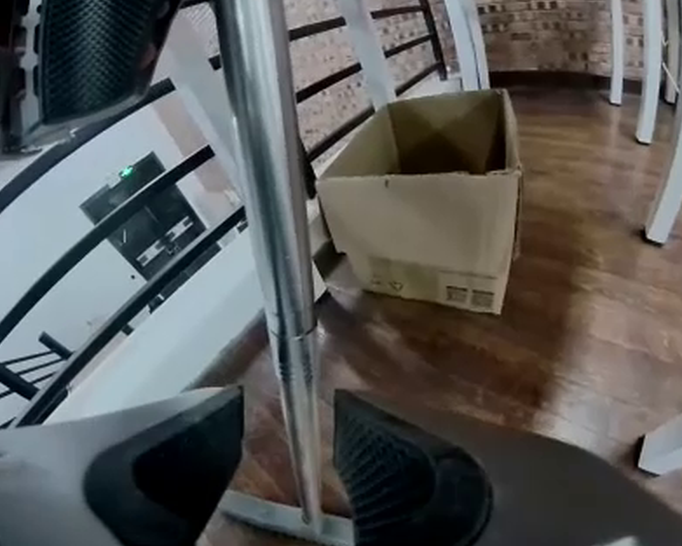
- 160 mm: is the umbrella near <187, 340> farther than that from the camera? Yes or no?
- umbrella not found
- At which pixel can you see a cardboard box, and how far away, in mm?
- <428, 194>, 324 mm
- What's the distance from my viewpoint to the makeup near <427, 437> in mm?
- no makeup in this image
